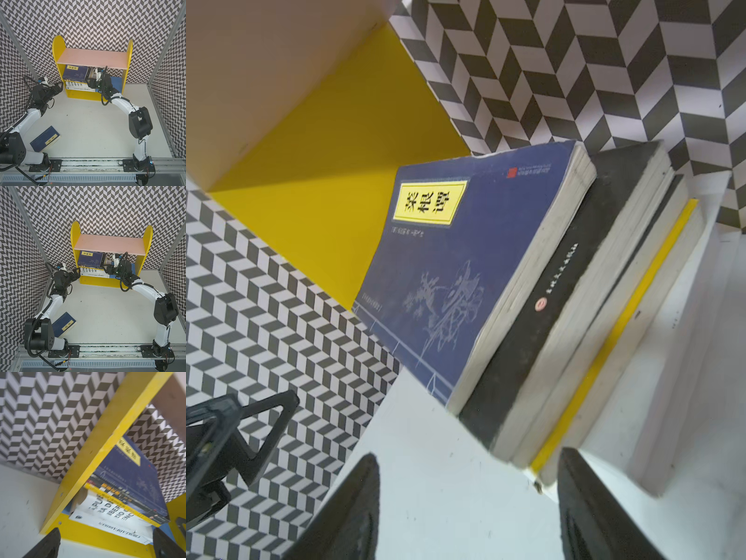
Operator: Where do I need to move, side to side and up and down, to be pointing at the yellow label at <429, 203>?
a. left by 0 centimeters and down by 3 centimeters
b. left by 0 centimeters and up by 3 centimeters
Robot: b
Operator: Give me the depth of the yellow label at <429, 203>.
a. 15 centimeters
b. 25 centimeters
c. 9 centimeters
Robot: b
